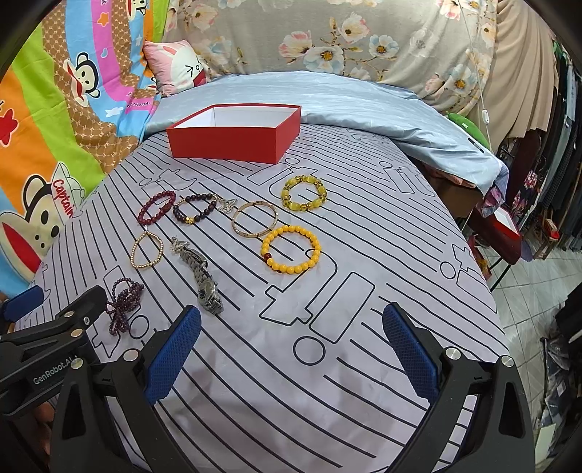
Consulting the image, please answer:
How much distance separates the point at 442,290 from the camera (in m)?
0.205

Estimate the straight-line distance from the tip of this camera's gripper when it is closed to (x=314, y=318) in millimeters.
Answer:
66

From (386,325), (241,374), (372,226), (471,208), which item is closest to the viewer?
(386,325)

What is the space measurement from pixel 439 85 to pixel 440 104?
0.125 m

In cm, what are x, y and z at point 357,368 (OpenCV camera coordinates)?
(5.2, 9.9, 15.6)

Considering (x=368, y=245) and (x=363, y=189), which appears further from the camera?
(x=363, y=189)

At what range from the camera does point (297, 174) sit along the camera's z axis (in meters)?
0.343

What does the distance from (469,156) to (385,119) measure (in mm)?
302

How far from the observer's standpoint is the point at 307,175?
340mm

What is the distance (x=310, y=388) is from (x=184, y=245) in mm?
198

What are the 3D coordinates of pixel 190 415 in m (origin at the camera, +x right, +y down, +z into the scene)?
(-0.078, 0.130, 0.122)

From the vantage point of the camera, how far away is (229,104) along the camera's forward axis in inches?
17.97

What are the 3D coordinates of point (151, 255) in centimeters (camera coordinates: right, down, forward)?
(-16.3, 1.2, 22.5)

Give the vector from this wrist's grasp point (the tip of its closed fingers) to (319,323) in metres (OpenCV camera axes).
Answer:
(0.022, 0.030, 0.055)

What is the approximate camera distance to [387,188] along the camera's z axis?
324mm

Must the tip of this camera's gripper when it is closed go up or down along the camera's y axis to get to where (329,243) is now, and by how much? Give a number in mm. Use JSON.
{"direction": "up", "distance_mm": 37}

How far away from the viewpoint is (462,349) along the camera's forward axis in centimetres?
15.7

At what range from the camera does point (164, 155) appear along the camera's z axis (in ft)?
1.312

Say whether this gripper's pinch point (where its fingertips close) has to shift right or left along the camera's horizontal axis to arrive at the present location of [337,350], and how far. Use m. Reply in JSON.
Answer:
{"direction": "right", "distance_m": 0.036}

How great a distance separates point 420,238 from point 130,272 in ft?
1.160

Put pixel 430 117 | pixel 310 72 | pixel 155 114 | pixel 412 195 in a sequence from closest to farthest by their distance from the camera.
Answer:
pixel 412 195, pixel 155 114, pixel 430 117, pixel 310 72

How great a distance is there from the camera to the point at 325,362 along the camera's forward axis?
160 mm

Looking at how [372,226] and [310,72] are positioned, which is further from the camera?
[310,72]

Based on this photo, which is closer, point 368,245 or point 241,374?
point 241,374

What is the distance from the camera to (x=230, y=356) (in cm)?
16.0

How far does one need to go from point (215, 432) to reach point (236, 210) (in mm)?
248

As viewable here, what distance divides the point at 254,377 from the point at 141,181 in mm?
372
